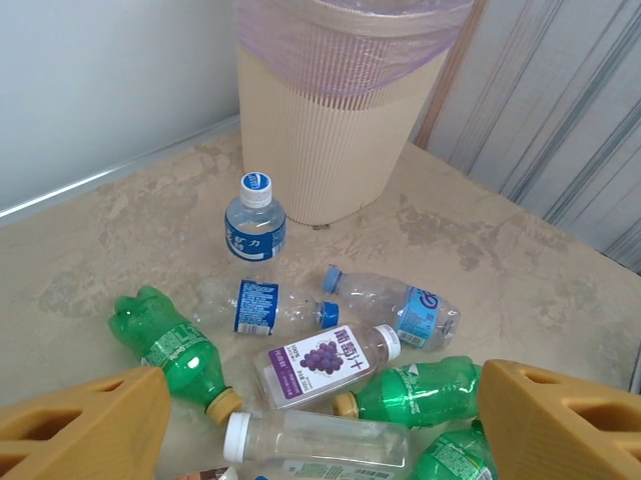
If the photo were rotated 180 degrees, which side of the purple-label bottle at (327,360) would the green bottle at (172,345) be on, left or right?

right

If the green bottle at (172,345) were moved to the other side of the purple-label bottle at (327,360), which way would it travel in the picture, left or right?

right

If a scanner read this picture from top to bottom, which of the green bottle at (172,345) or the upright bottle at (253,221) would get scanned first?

the upright bottle

